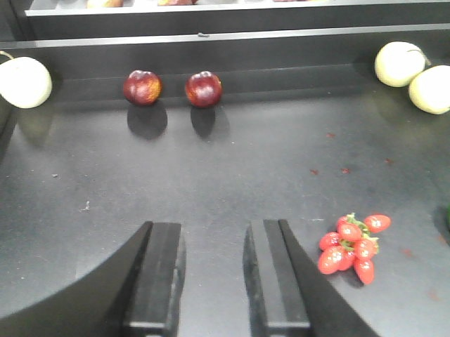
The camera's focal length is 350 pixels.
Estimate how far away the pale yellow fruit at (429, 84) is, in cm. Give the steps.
Real span ≈ 7.5 cm
Endpoints: (429, 69), (429, 112)
Apparent span = 112 − 69 = 43 px
Distance from the camera = focal length × real span ÷ apparent span = 350 × 7.5 ÷ 43 = 61.0 cm
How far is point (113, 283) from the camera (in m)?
0.079
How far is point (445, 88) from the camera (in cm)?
57.8
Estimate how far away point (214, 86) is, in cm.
58.8
